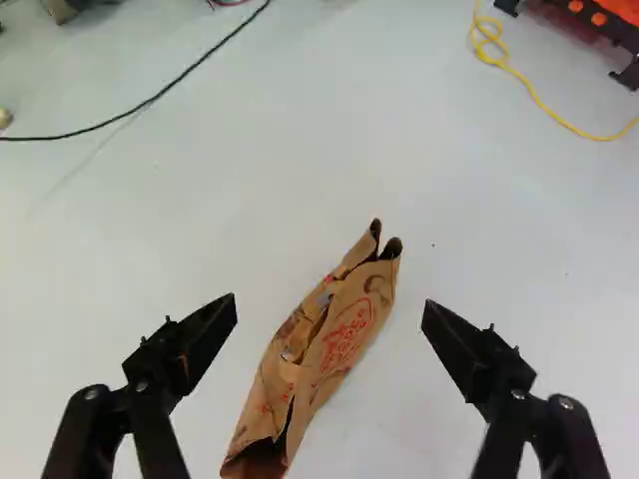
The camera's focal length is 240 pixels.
Q: Of the two, the spot at (100, 213) and the grocery bag at (337, 343), which is closest to the camera?
A: the grocery bag at (337, 343)
Q: What distance is the spot at (338, 277) from the camera at?
A: about 13 in
Q: Depth comparison between the spot at (276, 185) and the spot at (329, 84): which is farther?
A: the spot at (329, 84)
